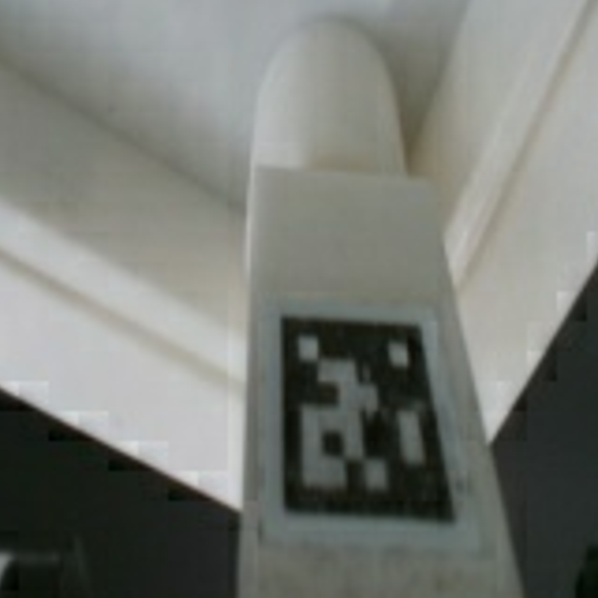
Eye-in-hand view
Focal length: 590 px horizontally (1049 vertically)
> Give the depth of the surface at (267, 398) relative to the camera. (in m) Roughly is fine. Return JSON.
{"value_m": 0.07}
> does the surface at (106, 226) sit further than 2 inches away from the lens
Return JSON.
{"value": true}
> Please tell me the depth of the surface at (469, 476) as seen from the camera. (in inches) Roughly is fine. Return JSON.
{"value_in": 3}
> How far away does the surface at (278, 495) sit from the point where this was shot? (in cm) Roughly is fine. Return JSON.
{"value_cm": 7}
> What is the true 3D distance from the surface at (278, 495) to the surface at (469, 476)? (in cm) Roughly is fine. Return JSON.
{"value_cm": 2}
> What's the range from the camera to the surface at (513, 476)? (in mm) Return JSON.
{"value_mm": 178}
